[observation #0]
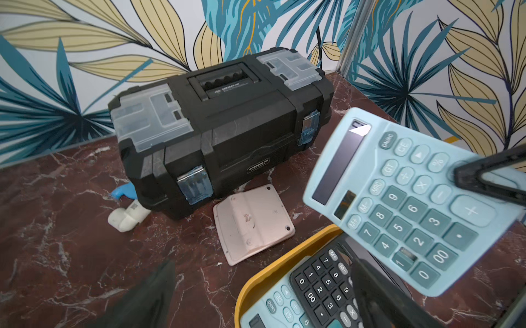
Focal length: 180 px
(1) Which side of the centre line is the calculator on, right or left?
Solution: right
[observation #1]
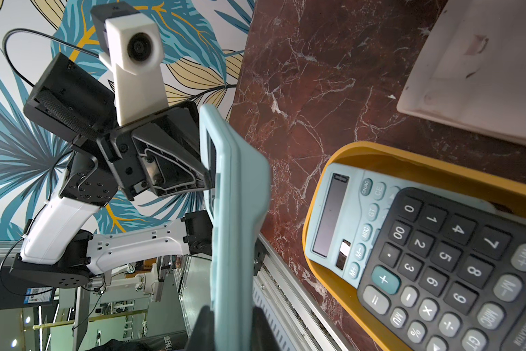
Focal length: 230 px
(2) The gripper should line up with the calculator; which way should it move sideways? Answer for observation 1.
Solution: right
